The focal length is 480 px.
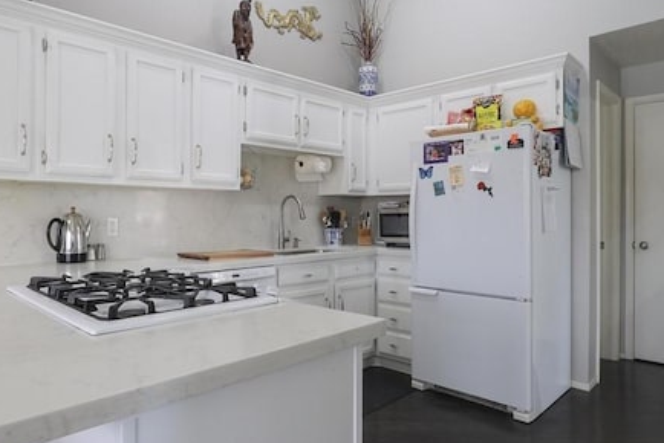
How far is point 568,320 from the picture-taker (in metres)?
3.42

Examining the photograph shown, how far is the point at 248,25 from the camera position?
329 cm

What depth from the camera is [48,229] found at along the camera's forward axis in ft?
8.10

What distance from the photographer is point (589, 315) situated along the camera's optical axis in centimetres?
350

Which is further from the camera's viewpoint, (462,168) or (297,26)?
(297,26)

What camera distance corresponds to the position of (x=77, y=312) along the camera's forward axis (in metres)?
1.09

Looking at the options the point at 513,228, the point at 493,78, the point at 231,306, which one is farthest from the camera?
the point at 493,78

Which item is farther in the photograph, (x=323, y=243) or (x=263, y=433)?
(x=323, y=243)

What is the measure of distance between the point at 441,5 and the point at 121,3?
2632mm

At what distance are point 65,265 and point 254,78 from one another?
1695mm

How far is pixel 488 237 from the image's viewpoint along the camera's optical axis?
296 centimetres

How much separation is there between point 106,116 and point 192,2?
1259mm

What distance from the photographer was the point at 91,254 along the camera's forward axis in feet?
8.63

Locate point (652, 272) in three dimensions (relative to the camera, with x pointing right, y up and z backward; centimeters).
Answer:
(253, -40, -414)

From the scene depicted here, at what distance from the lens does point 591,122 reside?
11.6ft

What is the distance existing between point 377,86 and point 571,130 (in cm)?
168

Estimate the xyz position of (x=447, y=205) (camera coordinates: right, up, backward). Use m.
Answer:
(0.72, 0.11, -3.13)

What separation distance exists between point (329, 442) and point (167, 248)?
7.50 ft

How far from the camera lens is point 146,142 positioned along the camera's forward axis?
103 inches

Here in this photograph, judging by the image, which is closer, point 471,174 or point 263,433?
point 263,433

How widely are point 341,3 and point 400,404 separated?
346 cm

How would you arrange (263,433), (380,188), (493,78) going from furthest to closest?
(380,188) → (493,78) → (263,433)

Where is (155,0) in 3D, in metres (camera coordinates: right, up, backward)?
(-1.16, 1.45, -3.00)
